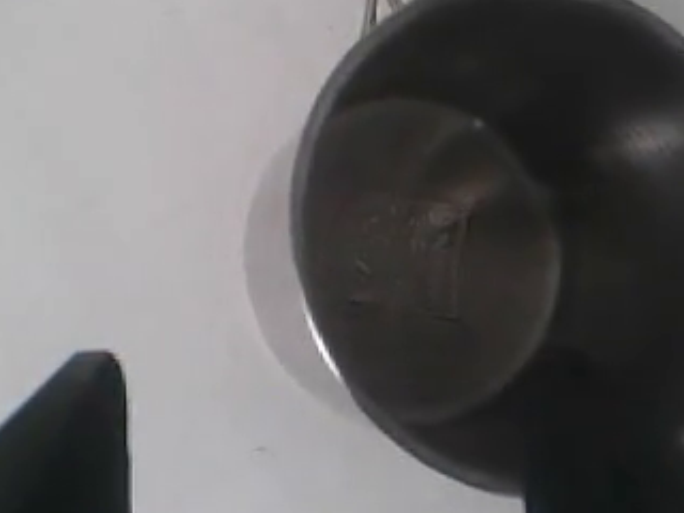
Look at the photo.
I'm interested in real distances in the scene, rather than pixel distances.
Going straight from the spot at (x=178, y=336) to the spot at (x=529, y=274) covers 8.4 centimeters.
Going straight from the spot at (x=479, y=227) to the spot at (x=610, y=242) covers 3.5 centimeters.
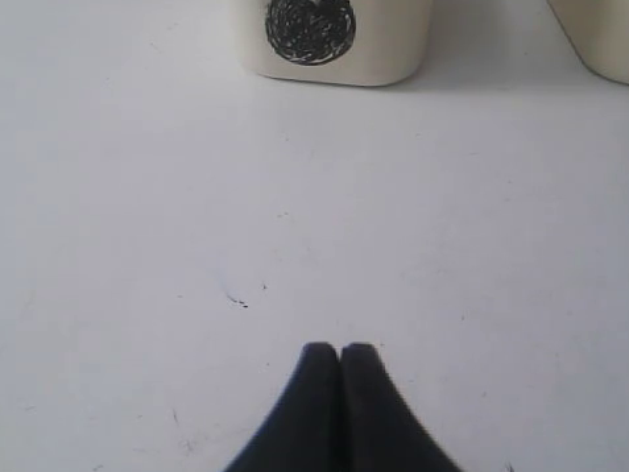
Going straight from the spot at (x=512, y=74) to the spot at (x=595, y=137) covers 10.2 centimeters.
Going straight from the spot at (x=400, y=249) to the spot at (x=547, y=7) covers 40.0 centimeters.
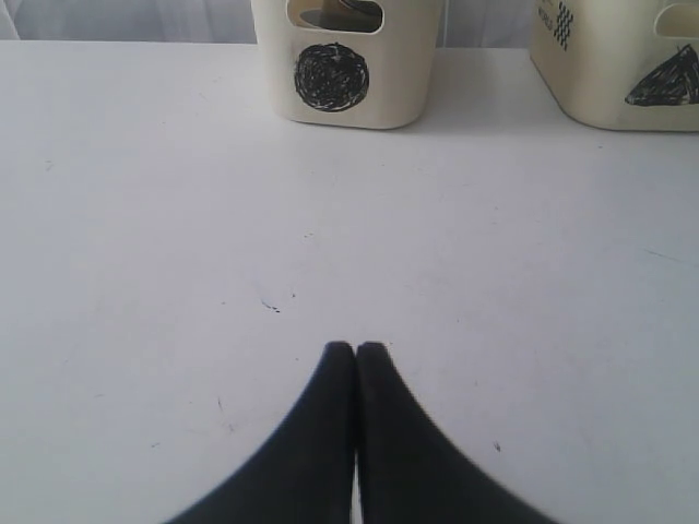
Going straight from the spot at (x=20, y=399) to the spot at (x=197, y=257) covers 12.9 centimeters.
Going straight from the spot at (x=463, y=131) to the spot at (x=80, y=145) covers 34.7 centimeters.
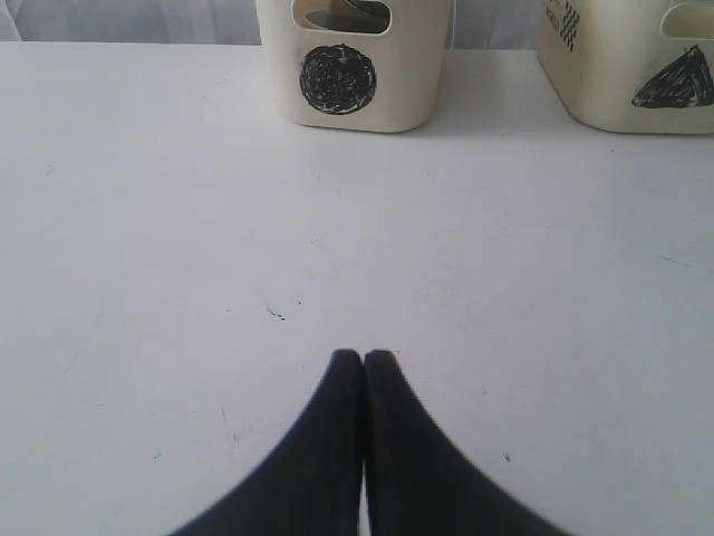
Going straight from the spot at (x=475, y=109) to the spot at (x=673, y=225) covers 21.7 centimeters.
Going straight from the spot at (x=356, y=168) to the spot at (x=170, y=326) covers 21.2 centimeters.
